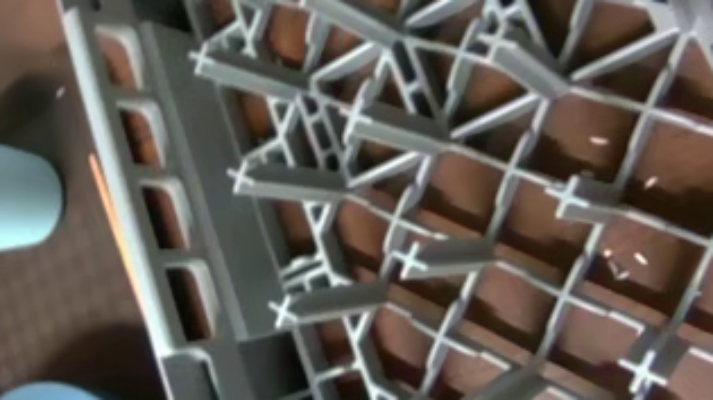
What's the range from the camera to the spot at (600, 82) in meters? Reply in plain English. -> It's about 0.304 m away.
Camera-to-spot at (646, 324) range in meters? Reply in plain English. -> It's about 0.290 m away.
Is the spot at (465, 19) nearer to the camera than the spot at (709, 53), or the other way round? Reply in plain English. -> It's the spot at (709, 53).
Range to the spot at (469, 190) in meters? Reply in plain English. -> Looks like 0.332 m.
From where this photo was taken, how far away is the spot at (614, 392) in meters? Reply in plain English. -> The spot at (614, 392) sits about 0.301 m away.
Report the depth value at the spot at (279, 383). (in meters) Reply in plain English. -> Maybe 0.333 m.
In three-dimensional space, how far apart are the spot at (600, 82) and the spot at (709, 53) in meters? Reply in plain English. -> ~0.038 m
